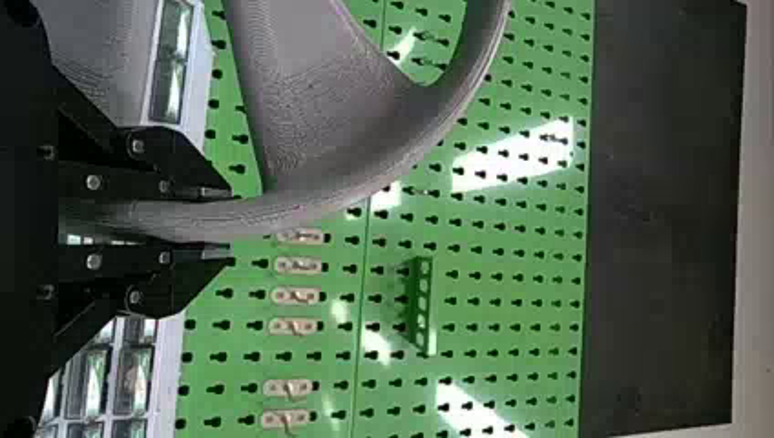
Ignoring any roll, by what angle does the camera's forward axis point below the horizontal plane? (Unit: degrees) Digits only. 71
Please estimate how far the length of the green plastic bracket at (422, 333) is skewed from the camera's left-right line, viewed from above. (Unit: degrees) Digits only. 85
